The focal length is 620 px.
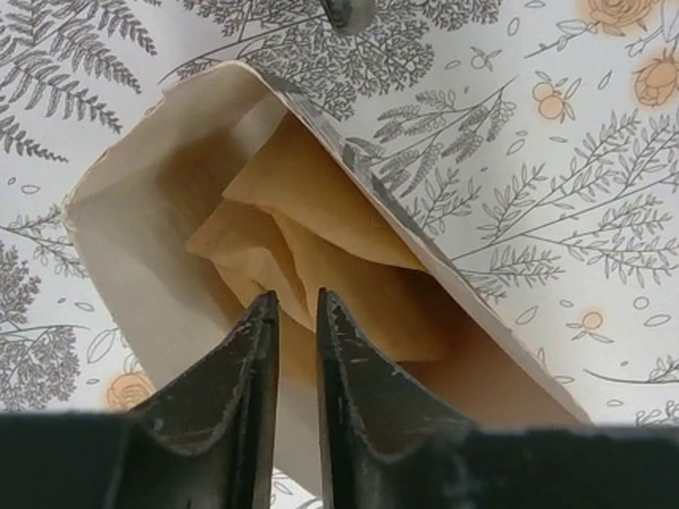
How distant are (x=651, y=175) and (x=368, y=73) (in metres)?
0.129

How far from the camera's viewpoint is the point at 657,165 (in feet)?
0.893

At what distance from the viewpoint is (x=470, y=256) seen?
0.921 feet

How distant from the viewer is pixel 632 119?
0.268 m

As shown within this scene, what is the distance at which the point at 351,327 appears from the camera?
0.393ft

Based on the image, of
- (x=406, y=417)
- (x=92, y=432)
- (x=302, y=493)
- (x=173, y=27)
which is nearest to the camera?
(x=92, y=432)

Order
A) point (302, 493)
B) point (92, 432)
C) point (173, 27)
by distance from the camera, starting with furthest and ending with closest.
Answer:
point (302, 493) > point (173, 27) > point (92, 432)

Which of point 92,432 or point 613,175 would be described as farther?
point 613,175

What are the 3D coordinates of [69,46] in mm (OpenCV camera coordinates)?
(-118, -91, 261)

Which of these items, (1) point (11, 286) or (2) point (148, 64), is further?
(1) point (11, 286)

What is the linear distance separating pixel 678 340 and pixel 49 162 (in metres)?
0.295

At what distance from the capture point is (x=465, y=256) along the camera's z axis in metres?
0.281

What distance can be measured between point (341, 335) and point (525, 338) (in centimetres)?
19.4

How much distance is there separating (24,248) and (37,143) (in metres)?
0.049

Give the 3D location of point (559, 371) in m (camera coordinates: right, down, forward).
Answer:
(0.100, 0.053, 0.293)

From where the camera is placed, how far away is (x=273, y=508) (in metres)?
0.308

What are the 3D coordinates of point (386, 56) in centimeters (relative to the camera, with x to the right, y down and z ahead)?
(2.0, -8.4, 26.2)

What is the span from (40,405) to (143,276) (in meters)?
0.177

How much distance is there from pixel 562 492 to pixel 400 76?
9.75 inches

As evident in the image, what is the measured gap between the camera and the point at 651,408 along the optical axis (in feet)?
0.972

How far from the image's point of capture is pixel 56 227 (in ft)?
0.912

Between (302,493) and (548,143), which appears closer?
(548,143)

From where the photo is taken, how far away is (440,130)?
0.269m
